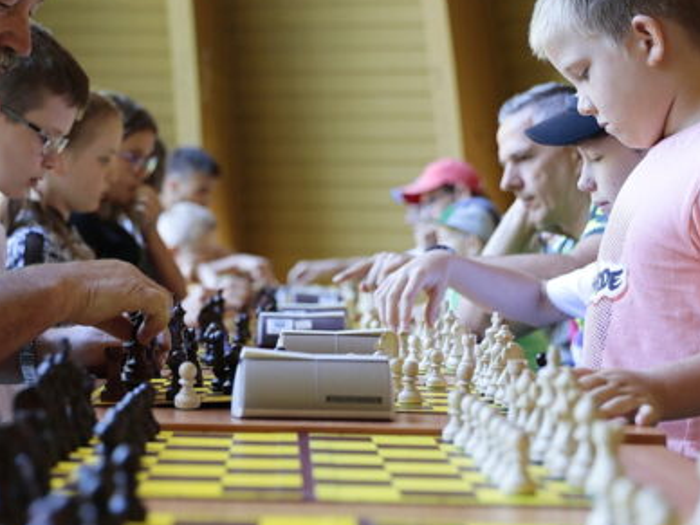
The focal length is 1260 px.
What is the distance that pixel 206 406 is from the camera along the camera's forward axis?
2.58 metres

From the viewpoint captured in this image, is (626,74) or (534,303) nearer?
(626,74)

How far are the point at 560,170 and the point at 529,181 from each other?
4.5 inches

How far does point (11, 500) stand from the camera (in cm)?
121

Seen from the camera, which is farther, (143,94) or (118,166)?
(143,94)

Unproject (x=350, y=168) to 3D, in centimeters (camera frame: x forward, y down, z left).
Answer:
(1079, -80, -1)

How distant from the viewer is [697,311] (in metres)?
2.40

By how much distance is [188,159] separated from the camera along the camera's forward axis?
26.0 feet

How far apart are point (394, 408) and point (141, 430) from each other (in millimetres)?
704

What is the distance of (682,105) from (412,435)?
0.89 metres

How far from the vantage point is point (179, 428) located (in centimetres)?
224

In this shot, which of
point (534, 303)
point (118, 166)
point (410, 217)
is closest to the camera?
point (534, 303)

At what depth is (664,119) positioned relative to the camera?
2597 millimetres

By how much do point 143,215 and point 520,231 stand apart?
1790 mm

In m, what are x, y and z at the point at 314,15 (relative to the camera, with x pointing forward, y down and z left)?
(10.38, -2.04, 0.29)

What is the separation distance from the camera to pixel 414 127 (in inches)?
414

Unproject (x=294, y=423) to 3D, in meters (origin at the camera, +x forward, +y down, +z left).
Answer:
(2.30, 0.29, 0.10)

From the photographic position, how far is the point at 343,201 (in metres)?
10.9

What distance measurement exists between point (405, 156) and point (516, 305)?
24.0 ft

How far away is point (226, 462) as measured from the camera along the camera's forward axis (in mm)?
1882

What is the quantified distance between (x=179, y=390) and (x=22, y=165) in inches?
43.8

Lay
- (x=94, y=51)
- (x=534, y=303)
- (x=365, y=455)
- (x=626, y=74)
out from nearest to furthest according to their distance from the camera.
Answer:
(x=365, y=455) < (x=626, y=74) < (x=534, y=303) < (x=94, y=51)

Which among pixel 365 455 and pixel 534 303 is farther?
pixel 534 303
